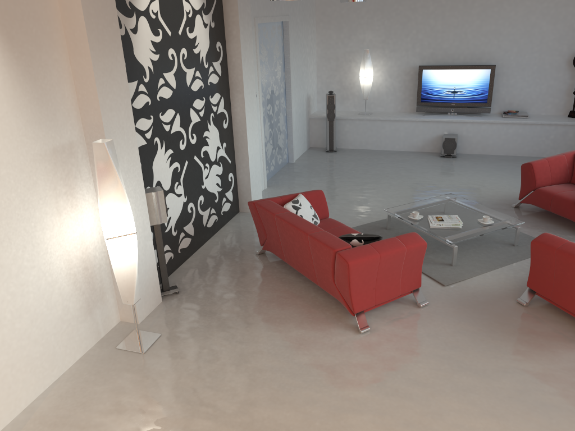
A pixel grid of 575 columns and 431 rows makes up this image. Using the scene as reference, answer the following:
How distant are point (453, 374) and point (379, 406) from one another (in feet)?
2.26

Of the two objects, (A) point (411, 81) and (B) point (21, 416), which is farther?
(A) point (411, 81)

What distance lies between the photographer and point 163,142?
508 centimetres

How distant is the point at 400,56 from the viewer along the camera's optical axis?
382 inches

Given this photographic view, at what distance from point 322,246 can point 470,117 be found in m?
6.23

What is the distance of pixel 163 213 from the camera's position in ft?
15.5

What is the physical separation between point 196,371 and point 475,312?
100.0 inches

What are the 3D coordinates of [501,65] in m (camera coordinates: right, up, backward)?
(3.95, 2.78, -9.20)

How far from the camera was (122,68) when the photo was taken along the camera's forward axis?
404cm

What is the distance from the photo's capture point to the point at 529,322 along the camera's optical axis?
4.37 meters

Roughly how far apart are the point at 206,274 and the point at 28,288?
2092 mm

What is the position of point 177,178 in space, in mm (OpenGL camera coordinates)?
(-1191, 399, -5403)

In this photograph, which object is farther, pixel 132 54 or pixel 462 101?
pixel 462 101

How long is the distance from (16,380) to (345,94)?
8.31m

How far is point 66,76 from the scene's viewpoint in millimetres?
3746

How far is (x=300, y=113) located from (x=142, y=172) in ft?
17.0

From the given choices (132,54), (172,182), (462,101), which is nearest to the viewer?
(132,54)

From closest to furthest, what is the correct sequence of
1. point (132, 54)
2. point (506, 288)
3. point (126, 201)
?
point (126, 201), point (132, 54), point (506, 288)

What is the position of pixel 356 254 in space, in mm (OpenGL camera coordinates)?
(579, -326, -4154)

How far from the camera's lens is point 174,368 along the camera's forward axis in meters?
3.98

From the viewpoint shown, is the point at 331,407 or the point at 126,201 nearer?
the point at 331,407

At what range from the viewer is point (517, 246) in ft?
18.8

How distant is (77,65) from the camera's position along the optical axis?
3.76 metres
